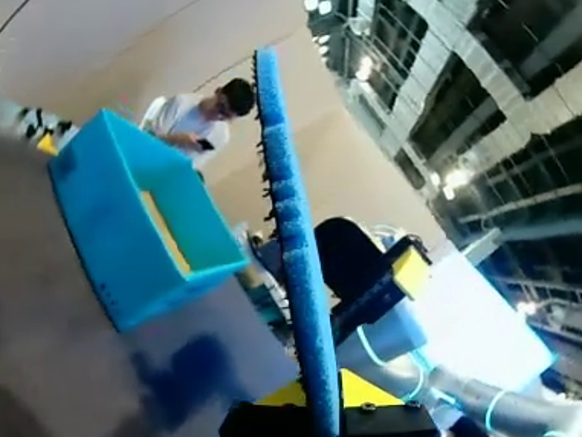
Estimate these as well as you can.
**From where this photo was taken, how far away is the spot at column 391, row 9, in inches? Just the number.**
183.5

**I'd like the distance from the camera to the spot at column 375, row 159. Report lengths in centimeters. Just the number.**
256.3

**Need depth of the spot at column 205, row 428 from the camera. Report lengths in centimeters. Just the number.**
40.8

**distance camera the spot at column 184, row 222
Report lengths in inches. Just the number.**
30.3

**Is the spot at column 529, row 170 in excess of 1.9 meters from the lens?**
yes

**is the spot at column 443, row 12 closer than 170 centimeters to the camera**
no

